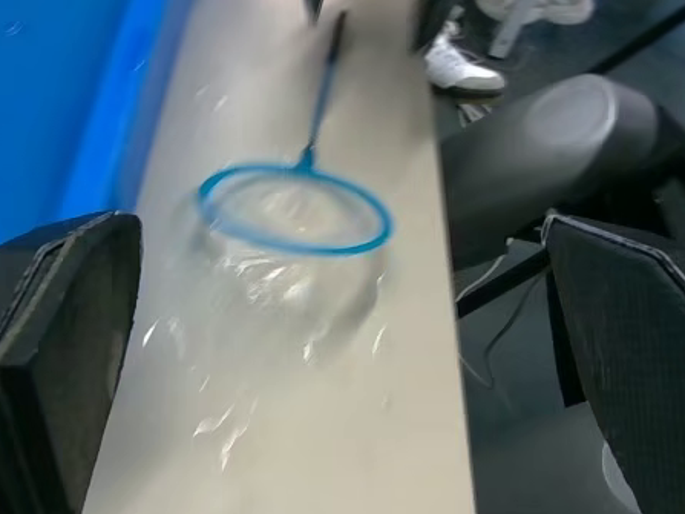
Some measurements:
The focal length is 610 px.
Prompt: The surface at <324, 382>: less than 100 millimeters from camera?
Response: no

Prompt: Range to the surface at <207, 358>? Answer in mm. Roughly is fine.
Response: 211 millimeters from the camera.

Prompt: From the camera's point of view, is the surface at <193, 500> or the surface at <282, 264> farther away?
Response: Farther: the surface at <282, 264>

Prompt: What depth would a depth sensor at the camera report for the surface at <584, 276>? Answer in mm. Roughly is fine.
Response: The surface at <584, 276> sits about 90 millimeters away.

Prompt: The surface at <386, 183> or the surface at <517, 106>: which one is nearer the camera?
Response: The surface at <386, 183>, by the look of it.

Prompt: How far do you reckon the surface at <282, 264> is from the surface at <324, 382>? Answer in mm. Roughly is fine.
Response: That's roughly 51 millimeters.

